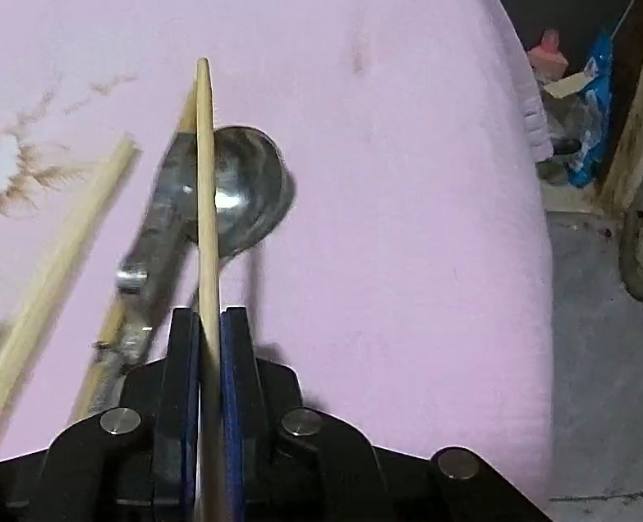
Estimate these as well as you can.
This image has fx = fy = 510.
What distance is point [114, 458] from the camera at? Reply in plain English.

Roughly 2.8 inches.

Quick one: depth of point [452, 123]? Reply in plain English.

Looks like 7.7 inches.

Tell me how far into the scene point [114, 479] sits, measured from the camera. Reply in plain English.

2.7 inches, roughly.

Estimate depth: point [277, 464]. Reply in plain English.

Roughly 3.2 inches from the viewpoint.

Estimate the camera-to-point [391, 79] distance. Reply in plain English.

It's 8.5 inches away.

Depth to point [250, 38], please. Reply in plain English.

Maybe 9.8 inches.

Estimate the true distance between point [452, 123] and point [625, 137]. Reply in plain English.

It's about 35.9 inches.

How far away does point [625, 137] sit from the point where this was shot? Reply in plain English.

Somewhere near 34.6 inches.

